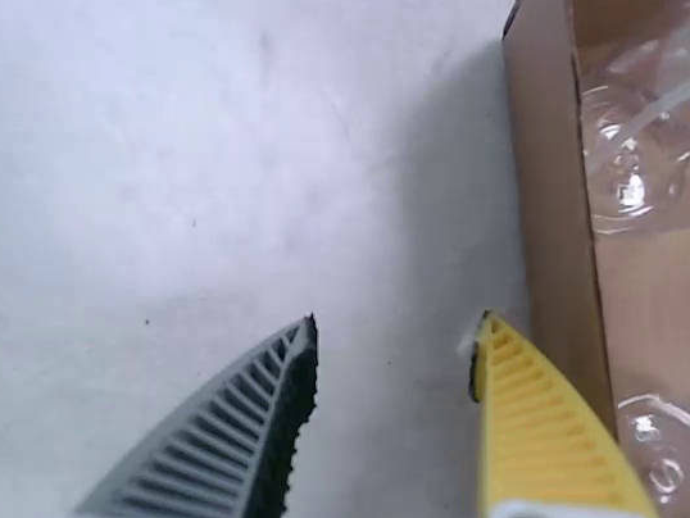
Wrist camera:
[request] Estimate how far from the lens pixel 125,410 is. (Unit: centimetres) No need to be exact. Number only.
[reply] 16
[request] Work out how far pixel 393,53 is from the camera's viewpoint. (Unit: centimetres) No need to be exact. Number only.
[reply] 16
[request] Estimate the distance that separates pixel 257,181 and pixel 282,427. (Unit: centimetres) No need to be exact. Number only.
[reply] 8
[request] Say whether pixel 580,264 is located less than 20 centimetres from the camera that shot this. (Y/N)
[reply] Y
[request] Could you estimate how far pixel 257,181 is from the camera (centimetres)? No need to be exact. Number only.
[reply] 16
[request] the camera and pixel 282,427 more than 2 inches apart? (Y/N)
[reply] Y
